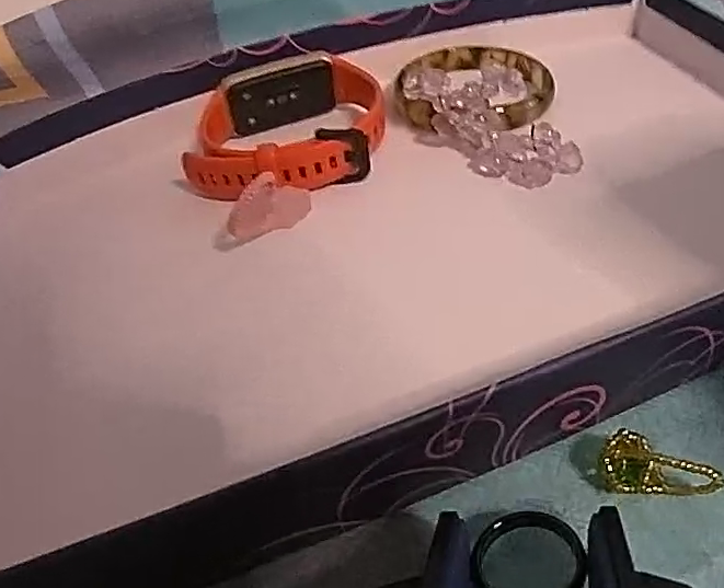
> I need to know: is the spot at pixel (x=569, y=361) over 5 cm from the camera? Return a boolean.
True
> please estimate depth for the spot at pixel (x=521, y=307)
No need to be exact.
17 cm
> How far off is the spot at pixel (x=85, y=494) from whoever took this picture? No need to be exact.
15 cm
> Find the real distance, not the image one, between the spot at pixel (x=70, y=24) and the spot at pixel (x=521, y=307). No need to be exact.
28 cm
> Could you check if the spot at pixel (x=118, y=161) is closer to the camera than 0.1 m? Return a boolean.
False
